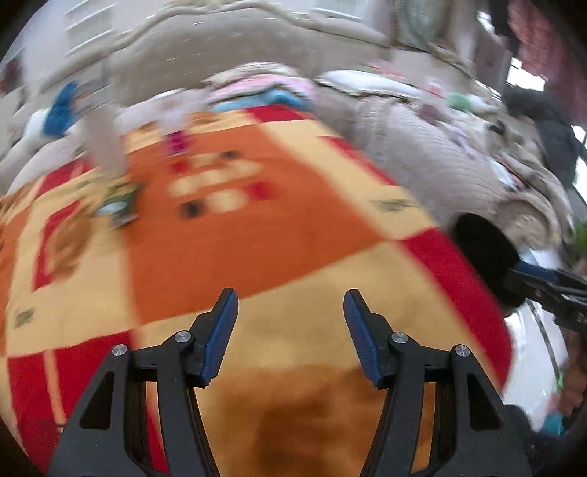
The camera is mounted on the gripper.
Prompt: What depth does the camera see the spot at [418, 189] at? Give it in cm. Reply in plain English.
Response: Relative to the camera, the spot at [418, 189] sits at a depth of 82.5 centimetres.

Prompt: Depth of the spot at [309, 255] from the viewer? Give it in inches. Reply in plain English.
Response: From the lens, the spot at [309, 255] is about 8.1 inches away.

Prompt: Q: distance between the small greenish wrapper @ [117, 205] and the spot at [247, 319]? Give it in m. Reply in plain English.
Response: The distance separating the small greenish wrapper @ [117, 205] and the spot at [247, 319] is roughly 0.189 metres.

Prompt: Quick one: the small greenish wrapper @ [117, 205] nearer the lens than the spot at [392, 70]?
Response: Yep.

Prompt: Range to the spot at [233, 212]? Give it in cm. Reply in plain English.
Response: The range from the camera to the spot at [233, 212] is 23.7 centimetres.

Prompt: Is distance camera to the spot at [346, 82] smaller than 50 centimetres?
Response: Nope.

